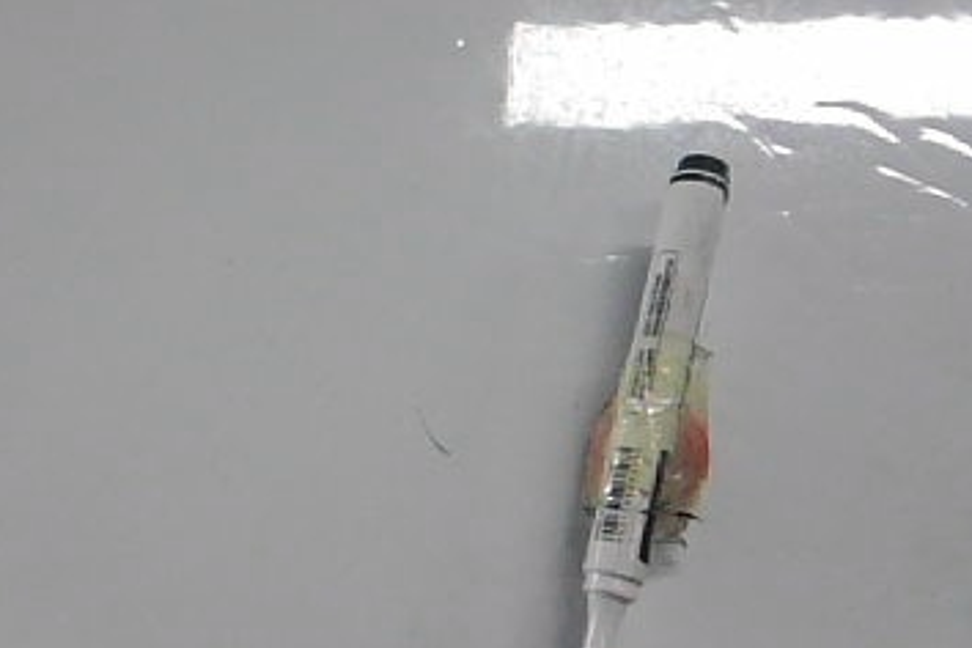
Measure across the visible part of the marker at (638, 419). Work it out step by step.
True size ≈ 1.6 cm
Endpoints: (613, 413), (680, 429)
Size in pixels = √((680 − 613)² + (429 − 413)²) = 69 px
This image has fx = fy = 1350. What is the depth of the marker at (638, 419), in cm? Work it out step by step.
Distance from the camera = focal length × true size ÷ size in pixels = 1350 × 1.6 ÷ 69 = 31.3 cm
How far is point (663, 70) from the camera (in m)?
0.390
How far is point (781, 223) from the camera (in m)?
0.373
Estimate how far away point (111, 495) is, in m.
0.339
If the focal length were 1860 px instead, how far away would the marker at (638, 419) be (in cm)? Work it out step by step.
Distance from the camera = focal length × true size ÷ size in pixels = 1860 × 1.6 ÷ 69 = 43.1 cm
